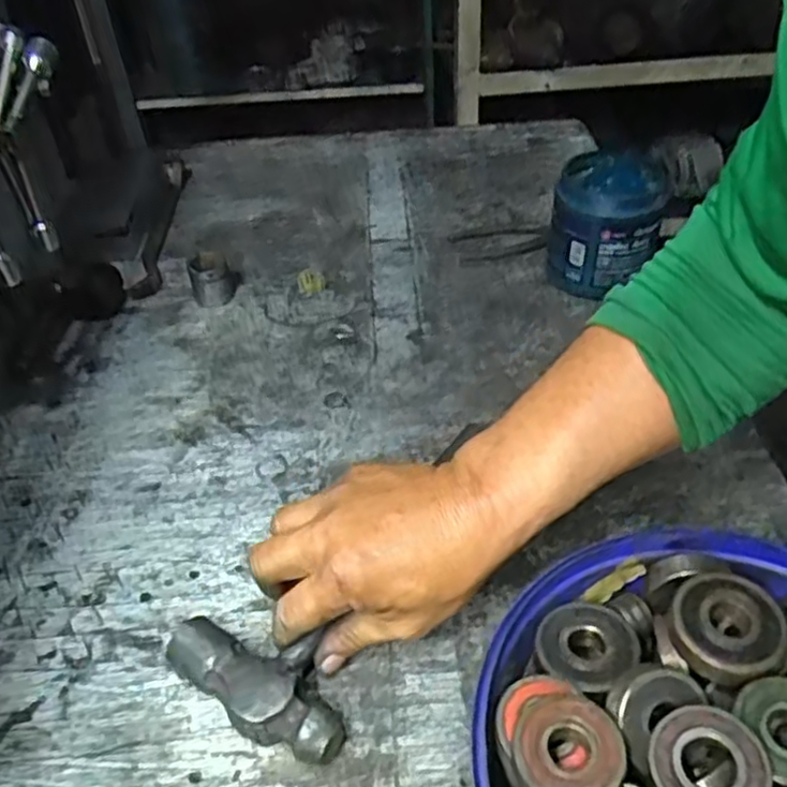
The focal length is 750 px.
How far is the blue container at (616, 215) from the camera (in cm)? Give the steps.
Endpoints: (601, 149), (601, 299)
Actual size: about 13.4 cm
Apparent size = 299 - 149 = 150 px
Distance = focal length * actual size / apparent size = 750 * 13.4 / 150 = 67.0 cm
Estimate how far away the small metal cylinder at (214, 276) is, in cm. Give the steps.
Endpoints: (211, 251), (211, 308)
Actual size: about 5.2 cm
Apparent size = 308 - 251 = 57 px
Distance = focal length * actual size / apparent size = 750 * 5.2 / 57 = 68.4 cm
